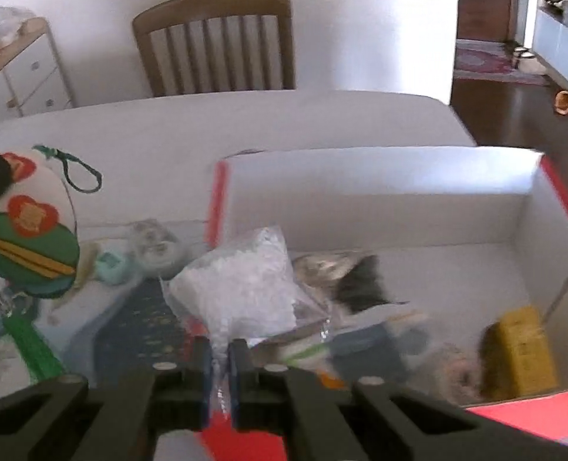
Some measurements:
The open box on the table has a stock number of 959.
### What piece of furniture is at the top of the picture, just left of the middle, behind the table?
A wooden chair with a slatted back

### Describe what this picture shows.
A dark gripper holds a clear plastic packet at an open red-edged white box of small items on a white table, with a colorful tasseled ornament to the left and a chair behind.

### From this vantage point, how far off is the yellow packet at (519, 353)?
27.4 cm.

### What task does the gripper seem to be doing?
It seems to be moving a clear plastic-wrapped item into or out of an open box.

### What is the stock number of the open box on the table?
959

